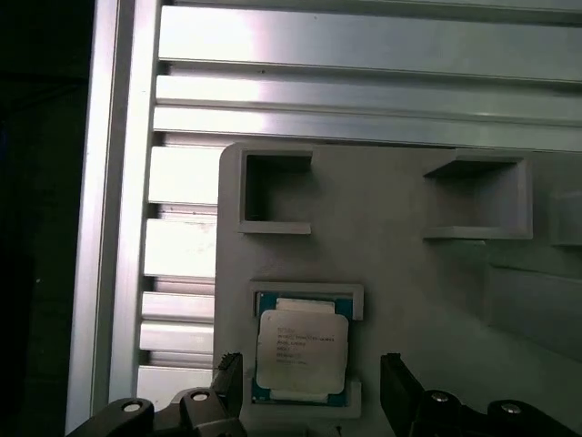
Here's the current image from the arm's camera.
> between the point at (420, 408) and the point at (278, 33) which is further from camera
The point at (278, 33).
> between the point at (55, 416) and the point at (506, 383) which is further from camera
The point at (55, 416).
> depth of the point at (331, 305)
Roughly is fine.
176 mm.
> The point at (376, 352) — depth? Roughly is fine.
187 mm.
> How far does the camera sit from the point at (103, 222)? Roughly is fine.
196 mm.
